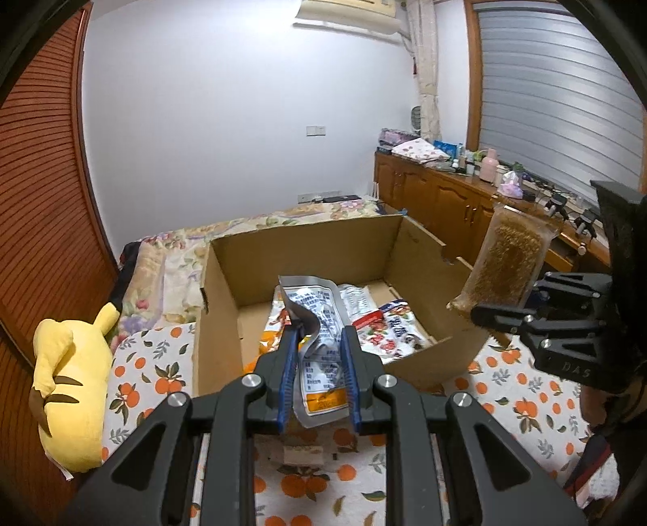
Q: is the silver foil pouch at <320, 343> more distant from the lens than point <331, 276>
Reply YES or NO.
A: NO
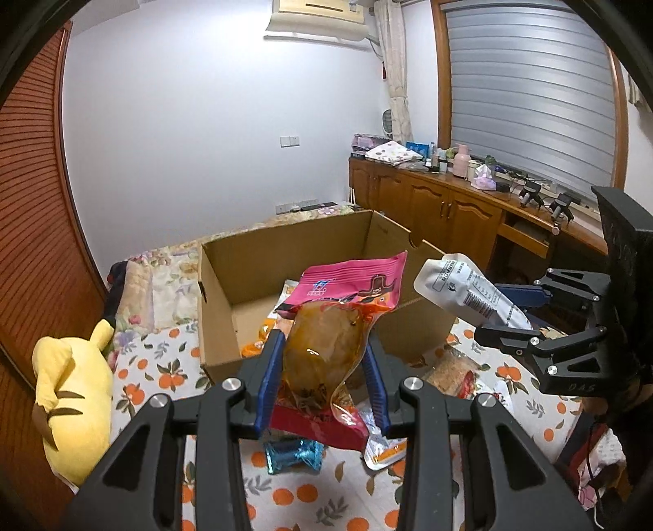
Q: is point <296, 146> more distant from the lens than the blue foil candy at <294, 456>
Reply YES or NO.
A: YES
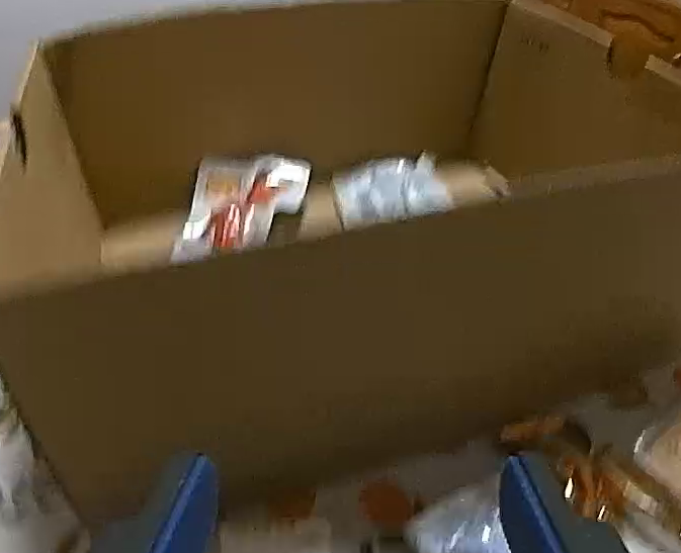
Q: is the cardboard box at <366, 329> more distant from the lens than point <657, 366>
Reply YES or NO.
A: NO
